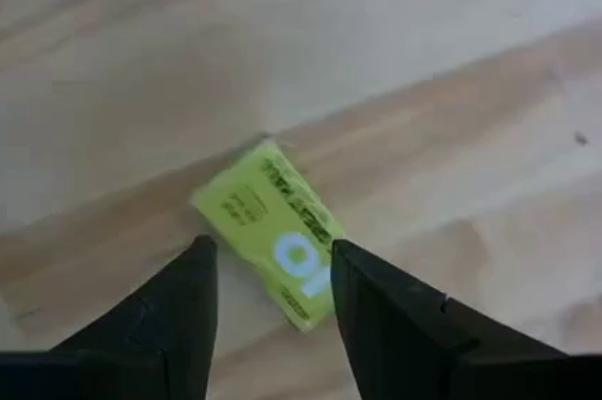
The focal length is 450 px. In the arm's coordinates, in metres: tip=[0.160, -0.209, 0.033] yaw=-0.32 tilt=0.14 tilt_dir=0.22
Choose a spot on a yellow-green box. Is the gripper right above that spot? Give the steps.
Yellow-green box: pixel (269, 231)
Where the gripper would land: (257, 214)
Gap right in the picture ≈ 0.004 m
Gap up in the picture ≈ -0.006 m
Picture right, in the arm's axes = (cos(yaw), sin(yaw)) = (cos(-0.32), sin(-0.32)) = (0.949, -0.315)
Picture up, in the arm's axes = (-sin(yaw), cos(yaw)) = (0.315, 0.949)
Move = gap right × picture right + gap up × picture up = 0.004 × (0.949, -0.315) + (-0.006) × (0.315, 0.949) = (0.002, -0.007) m
New position = tip + move = (0.160, -0.209) + (0.002, -0.007) = (0.162, -0.216) m
Length of the move = √(0.002² + (-0.007)²) = 0.007 m
Lined up (within 0.02 m)? 0.007 < 0.02, so yes
